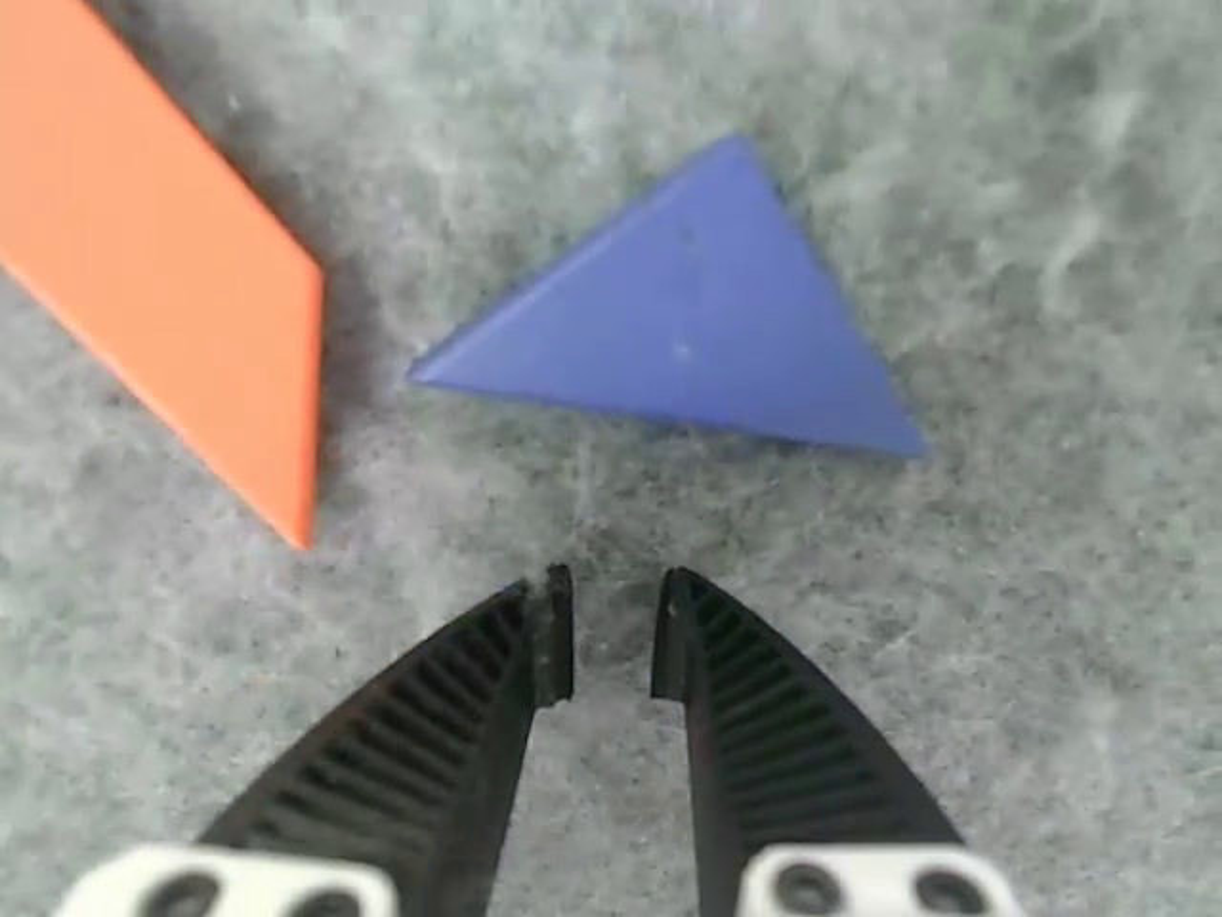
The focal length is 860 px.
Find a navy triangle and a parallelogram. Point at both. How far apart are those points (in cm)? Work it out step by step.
Navy triangle: at (697, 318), depth ≈ 10.1 cm
Parallelogram: at (174, 287), depth ≈ 9.8 cm
Difference in the image plane ≈ 5.9 cm
Depth difference = 10.1 - 9.8 = 0.3 cm
Total distance = √(difference in the image plane² + depth difference²) = √(5.9² + 0.3²) = 5.9 cm
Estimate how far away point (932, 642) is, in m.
0.130
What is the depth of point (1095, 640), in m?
0.131
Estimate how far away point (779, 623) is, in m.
0.127
